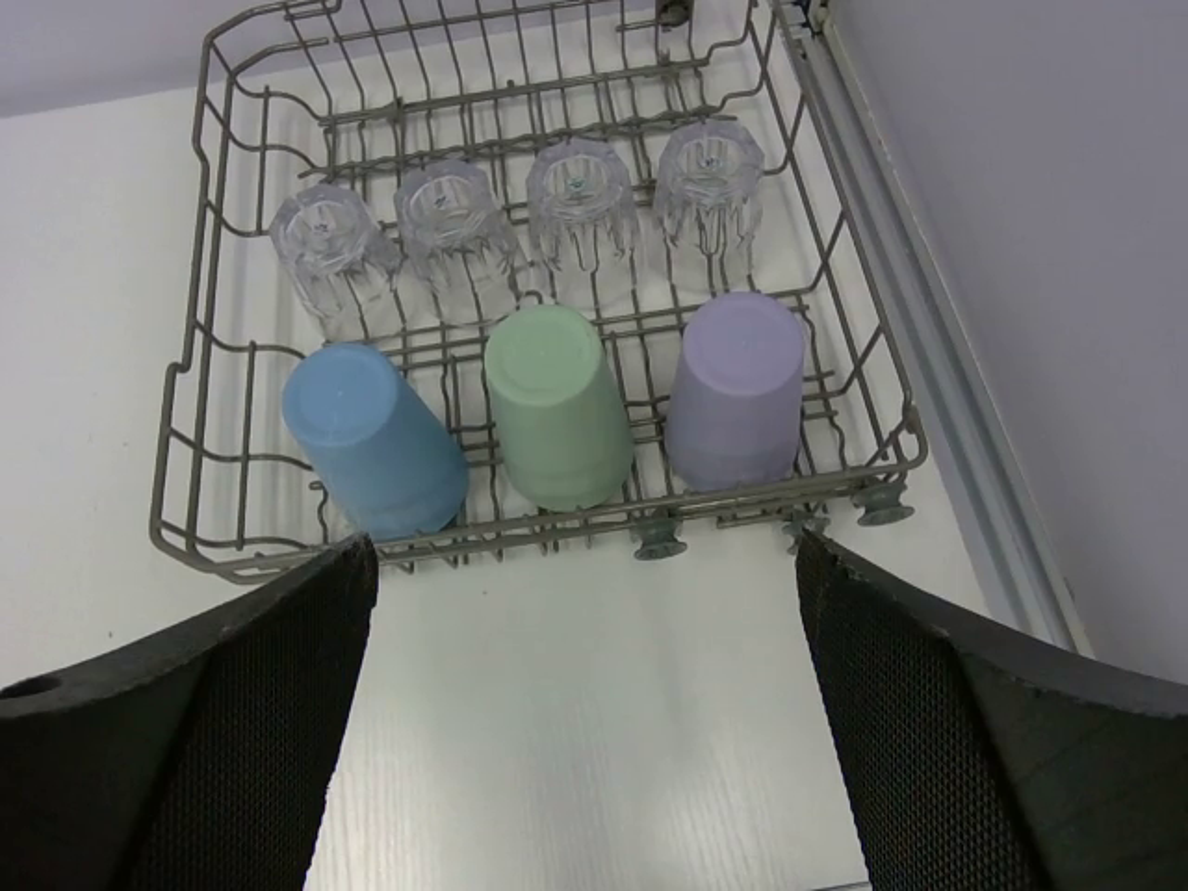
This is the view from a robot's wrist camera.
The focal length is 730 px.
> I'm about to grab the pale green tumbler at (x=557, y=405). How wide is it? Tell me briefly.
Probably around 0.069 m.
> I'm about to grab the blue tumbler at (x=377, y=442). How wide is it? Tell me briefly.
Probably around 0.068 m.
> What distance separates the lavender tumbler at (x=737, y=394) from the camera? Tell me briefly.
It's about 0.356 m away.
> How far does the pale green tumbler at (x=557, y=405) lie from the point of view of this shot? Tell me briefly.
The pale green tumbler at (x=557, y=405) sits about 0.358 m away.
